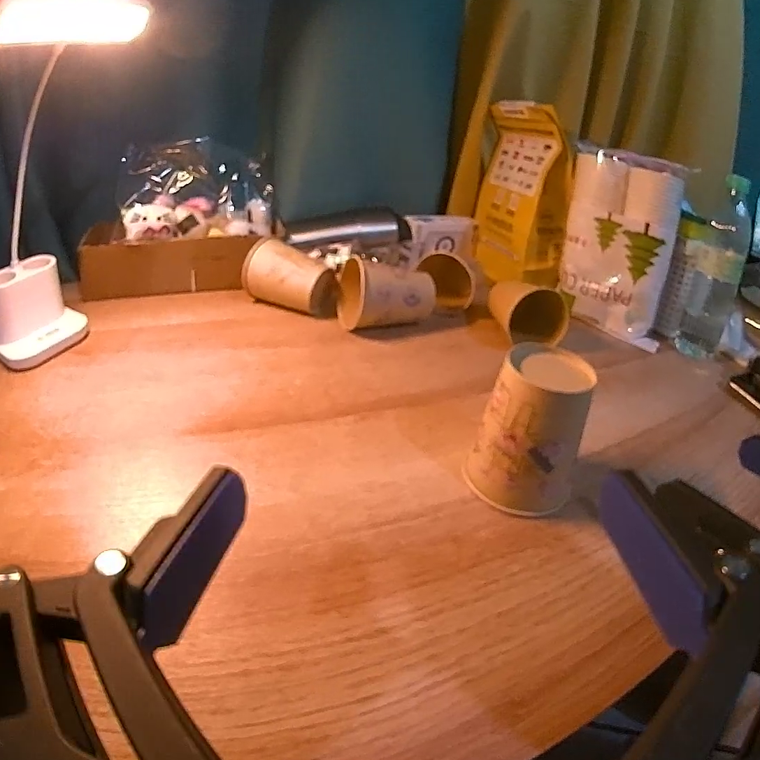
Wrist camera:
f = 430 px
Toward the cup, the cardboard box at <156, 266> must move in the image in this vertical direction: down.
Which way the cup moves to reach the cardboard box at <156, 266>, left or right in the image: left.
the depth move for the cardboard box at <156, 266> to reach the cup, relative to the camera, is closer
